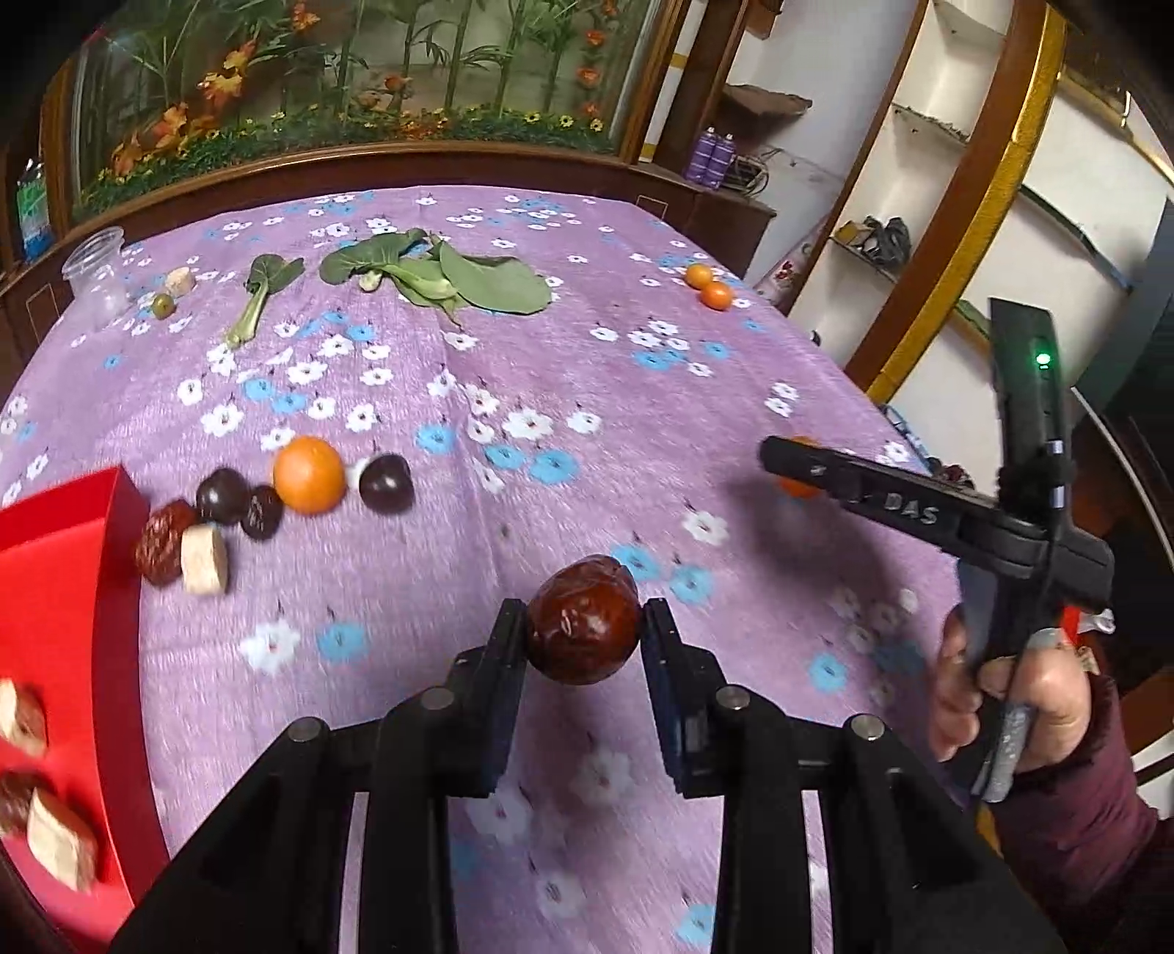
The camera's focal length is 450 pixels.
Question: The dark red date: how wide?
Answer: About 29 mm.

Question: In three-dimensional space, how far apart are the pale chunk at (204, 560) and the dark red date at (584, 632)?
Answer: About 153 mm.

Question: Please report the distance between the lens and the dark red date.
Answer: About 105 mm.

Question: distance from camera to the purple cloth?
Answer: About 294 mm.

